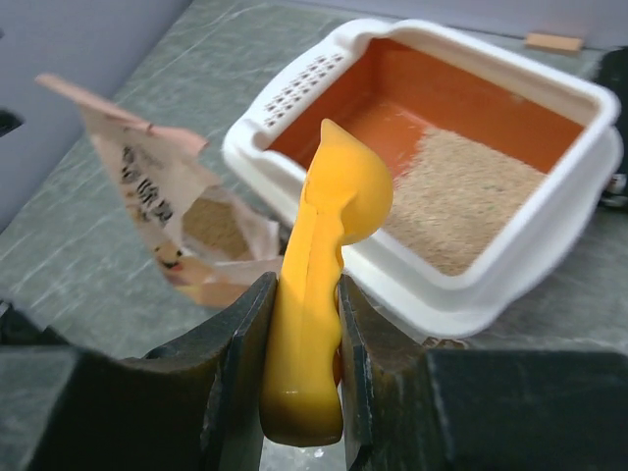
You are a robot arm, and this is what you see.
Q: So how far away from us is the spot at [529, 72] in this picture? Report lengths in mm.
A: Around 368 mm.
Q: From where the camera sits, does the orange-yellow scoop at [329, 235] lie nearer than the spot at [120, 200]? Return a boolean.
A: true
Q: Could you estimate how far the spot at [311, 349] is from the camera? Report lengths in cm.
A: It's about 11.2 cm away.
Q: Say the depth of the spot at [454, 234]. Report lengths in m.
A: I'd estimate 0.462 m.
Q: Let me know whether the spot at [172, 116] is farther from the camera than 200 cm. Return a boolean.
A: false
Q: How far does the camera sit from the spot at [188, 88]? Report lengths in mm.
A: Its depth is about 718 mm.
